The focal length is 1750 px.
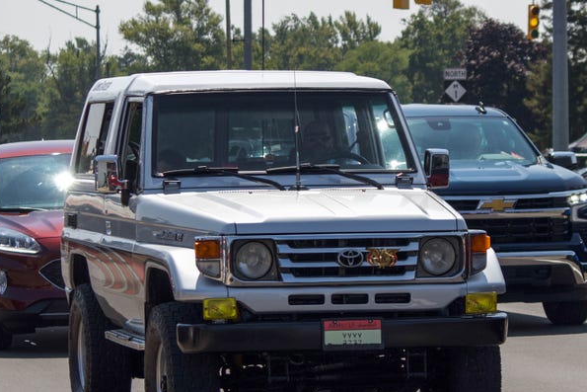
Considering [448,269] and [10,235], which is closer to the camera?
[448,269]

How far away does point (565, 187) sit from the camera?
670 inches

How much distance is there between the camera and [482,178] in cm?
1687

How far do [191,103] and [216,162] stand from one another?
0.42 meters

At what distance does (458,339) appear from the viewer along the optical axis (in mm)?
9130

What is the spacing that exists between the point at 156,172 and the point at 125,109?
0.75 m

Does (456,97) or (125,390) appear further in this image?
(456,97)

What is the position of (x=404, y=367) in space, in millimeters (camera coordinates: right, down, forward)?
(606, 933, 9480)

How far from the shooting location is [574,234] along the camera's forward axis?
16.8 meters

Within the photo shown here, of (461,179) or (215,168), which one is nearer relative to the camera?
(215,168)

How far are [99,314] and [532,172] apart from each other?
7.08 meters

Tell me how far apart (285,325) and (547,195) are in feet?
27.3

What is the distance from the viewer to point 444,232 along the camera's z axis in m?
9.28

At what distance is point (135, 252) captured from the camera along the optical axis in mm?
10013

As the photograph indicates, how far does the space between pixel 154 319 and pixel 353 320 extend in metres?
1.12

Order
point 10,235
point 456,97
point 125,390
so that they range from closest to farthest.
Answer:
point 125,390 < point 10,235 < point 456,97

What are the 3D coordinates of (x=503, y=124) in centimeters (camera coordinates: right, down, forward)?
(222, -75, 1846)

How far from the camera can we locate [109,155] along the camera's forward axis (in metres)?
10.2

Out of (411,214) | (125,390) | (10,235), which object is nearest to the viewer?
(411,214)

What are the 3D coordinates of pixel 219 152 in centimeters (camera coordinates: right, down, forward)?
(-43, -25, 1027)

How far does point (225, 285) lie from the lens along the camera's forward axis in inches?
355

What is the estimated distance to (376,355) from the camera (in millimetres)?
9483

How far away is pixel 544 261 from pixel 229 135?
6.72 metres
